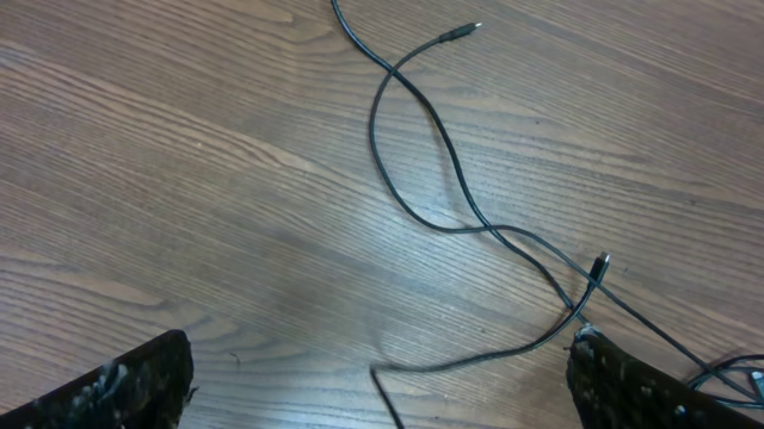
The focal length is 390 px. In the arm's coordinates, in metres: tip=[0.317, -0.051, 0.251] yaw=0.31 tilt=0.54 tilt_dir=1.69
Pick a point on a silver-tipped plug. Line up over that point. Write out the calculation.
Silver-tipped plug: at (464, 29)
Where the gripper would land: (349, 271)
Error right in the image ≈ 0.105 m
Error up in the image ≈ 0.233 m
Image right, in the arm's axes = (cos(yaw), sin(yaw)) = (cos(0.31), sin(0.31)) = (0.952, 0.305)
Image up, in the arm's axes = (-sin(yaw), cos(yaw)) = (-0.305, 0.952)
Move = error right · image right + error up · image up = 0.105 · (0.952, 0.305) + 0.233 · (-0.305, 0.952) = (0.029, 0.254) m
Goal = tip + move = (0.317, -0.051) + (0.029, 0.254) = (0.346, 0.203) m
Length of the move = √(0.029² + 0.254²) = 0.256 m
Lined up before the move (within 0.02 m)? 0.256 ≥ 0.02, so no
